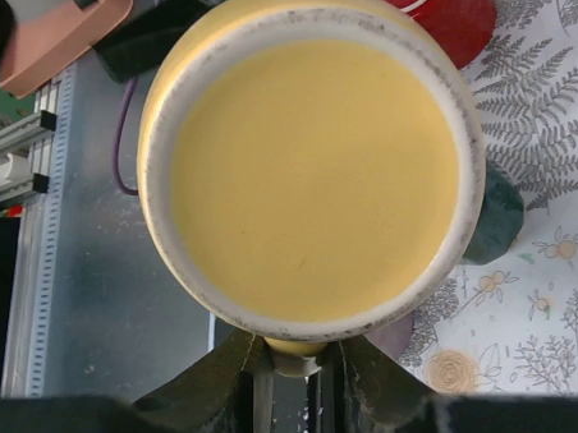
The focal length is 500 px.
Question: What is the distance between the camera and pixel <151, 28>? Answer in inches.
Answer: The camera is 8.8 in from pixel <151, 28>.

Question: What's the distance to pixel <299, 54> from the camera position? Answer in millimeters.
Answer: Approximately 82 mm.

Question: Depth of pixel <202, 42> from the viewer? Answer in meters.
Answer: 0.081 m.

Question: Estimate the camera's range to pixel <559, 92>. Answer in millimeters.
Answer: Somewhere near 379 mm.

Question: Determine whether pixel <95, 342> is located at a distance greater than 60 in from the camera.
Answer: nope

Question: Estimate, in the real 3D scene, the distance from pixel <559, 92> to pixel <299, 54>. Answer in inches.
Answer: Just about 14.4 in.

